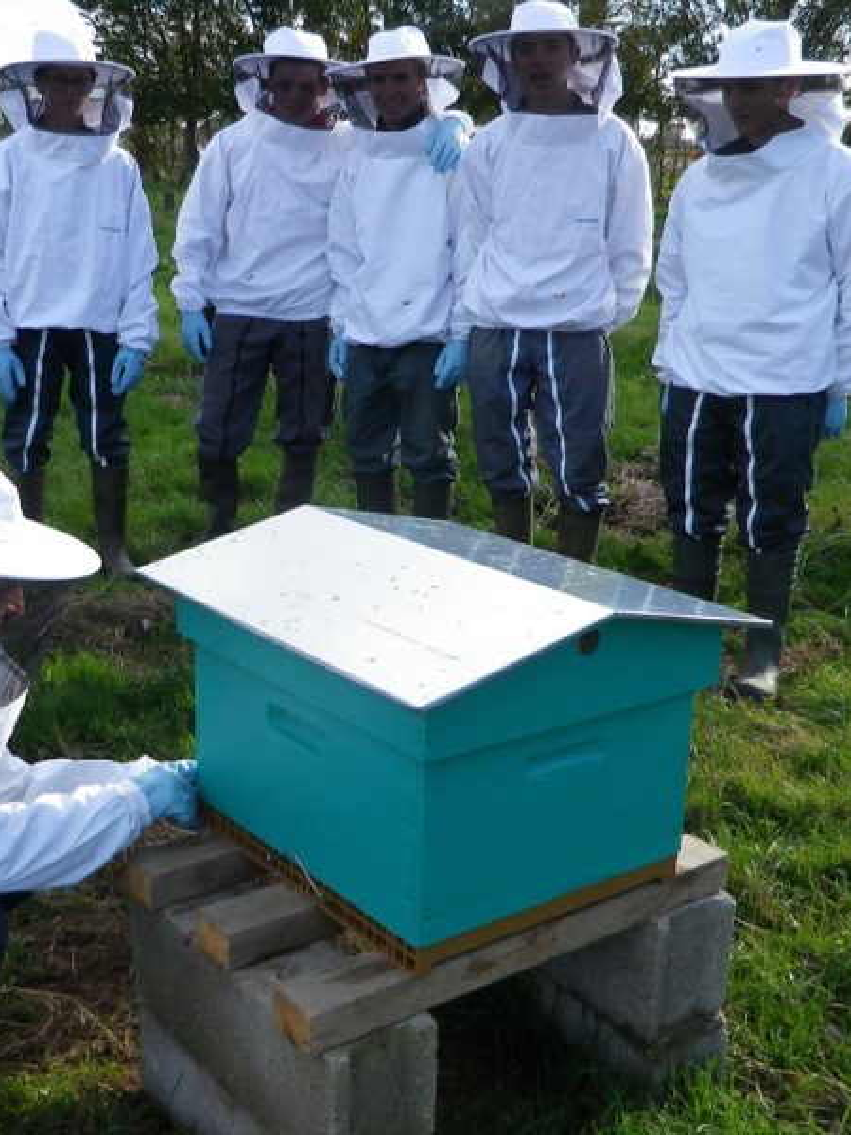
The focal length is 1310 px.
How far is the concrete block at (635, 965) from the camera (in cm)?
230.3
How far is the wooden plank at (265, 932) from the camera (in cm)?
208.2
